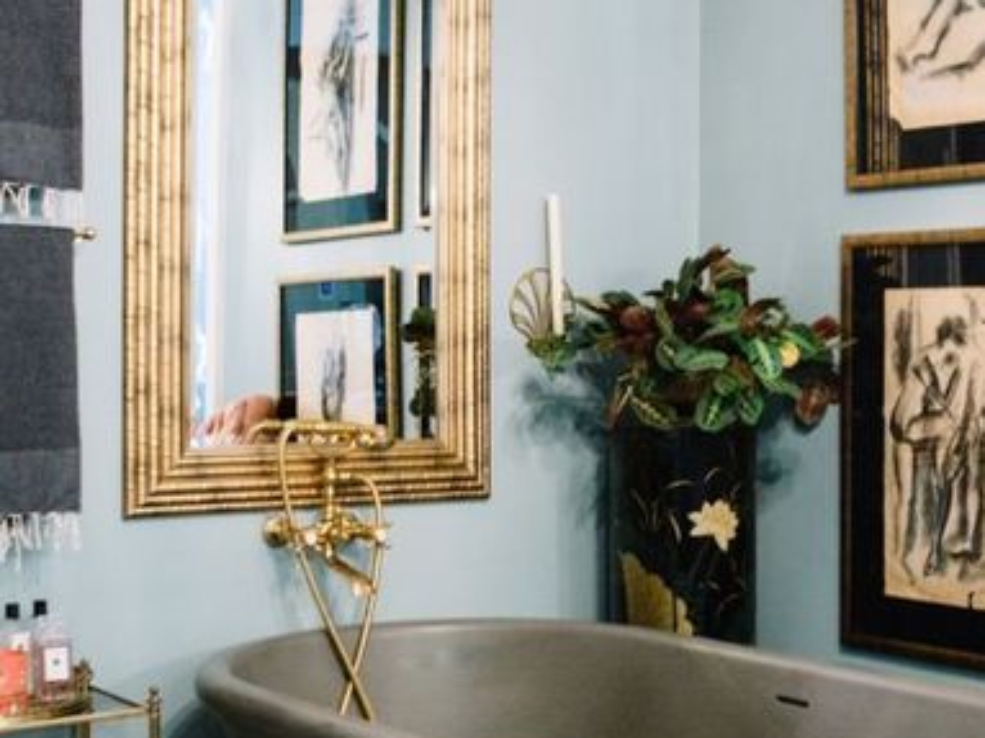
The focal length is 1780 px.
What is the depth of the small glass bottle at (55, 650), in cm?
302.7
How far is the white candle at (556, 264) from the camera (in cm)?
381.7
